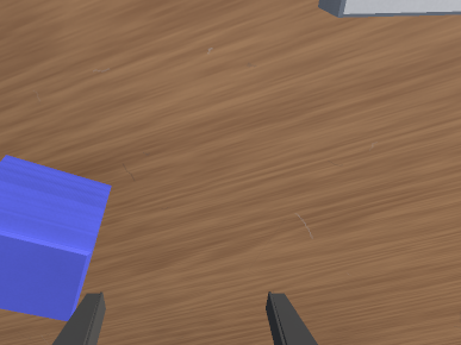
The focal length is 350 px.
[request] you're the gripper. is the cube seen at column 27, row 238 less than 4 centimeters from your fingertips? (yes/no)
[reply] no
